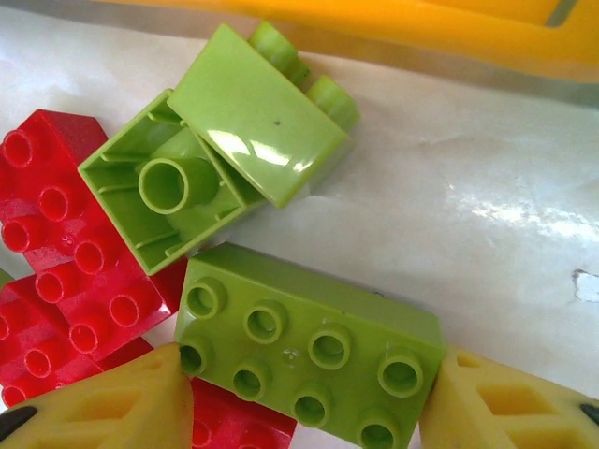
Operator: Estimate the distance from the camera to the lime eight-stud brick at <309, 341>. Use a full sentence.
Robot: From the lens, the lime eight-stud brick at <309, 341> is about 3.3 in away.
Operator: Say the depth of the upturned lime brick at <164, 192>. Use a full sentence.
Robot: As far as I can tell, the upturned lime brick at <164, 192> is 3.5 in from the camera.
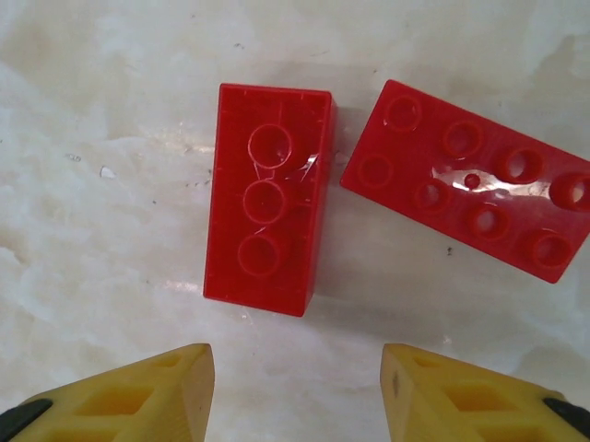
Operator: Estimate the distance from the camera to the narrow brick at <268, 210>. Use a full sentence.
Robot: From the lens, the narrow brick at <268, 210> is about 4.1 in away.
Operator: Say the depth of the wider eight-stud brick at <470, 180>. Use a full sentence.
Robot: As far as I can tell, the wider eight-stud brick at <470, 180> is 3.7 in from the camera.
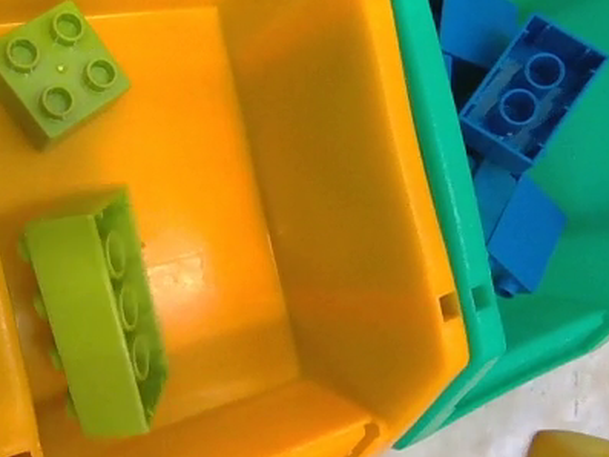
Operator: Estimate the distance from the camera to the blue bricks at <523, 88>. Use a full sentence.
Robot: From the lens, the blue bricks at <523, 88> are about 9.0 in away.
Operator: Say the depth of the long lime brick at <98, 310>. Use a full sentence.
Robot: As far as I can tell, the long lime brick at <98, 310> is 5.9 in from the camera.
